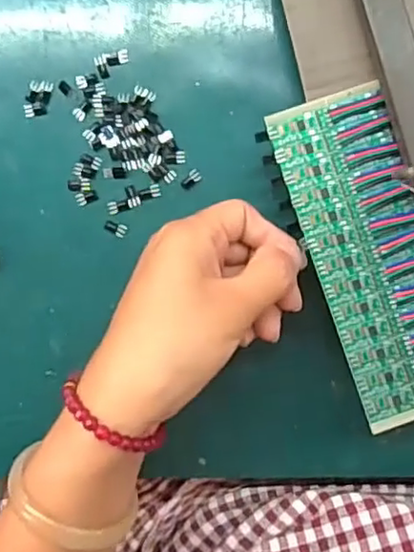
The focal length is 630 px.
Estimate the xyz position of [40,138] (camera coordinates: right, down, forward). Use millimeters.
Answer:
(-93, -78, 357)

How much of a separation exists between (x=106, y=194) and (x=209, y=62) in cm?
9.4

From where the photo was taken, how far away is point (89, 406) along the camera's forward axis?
10.88 inches

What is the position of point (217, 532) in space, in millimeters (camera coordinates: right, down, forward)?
(7, 148, 387)

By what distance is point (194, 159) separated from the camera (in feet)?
1.148

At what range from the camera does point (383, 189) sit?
311mm

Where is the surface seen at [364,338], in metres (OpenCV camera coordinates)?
(0.079, 0.031, 0.316)

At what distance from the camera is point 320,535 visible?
1.117 feet

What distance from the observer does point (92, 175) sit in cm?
35.4

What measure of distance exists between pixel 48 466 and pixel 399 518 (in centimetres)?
17.8

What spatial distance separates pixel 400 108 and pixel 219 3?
0.404ft

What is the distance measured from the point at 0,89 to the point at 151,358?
0.188 meters

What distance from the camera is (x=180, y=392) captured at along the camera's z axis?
0.279m

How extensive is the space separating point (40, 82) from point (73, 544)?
235 millimetres

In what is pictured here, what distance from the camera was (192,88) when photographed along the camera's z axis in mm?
347

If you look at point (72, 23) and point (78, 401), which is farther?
point (72, 23)

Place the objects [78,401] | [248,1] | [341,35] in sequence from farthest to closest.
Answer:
[248,1], [341,35], [78,401]

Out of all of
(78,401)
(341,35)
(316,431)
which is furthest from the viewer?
(316,431)

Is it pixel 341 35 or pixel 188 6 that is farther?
pixel 188 6

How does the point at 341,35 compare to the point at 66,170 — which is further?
the point at 66,170

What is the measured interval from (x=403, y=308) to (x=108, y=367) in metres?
0.146

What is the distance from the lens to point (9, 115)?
35.7 cm

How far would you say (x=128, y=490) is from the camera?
313mm
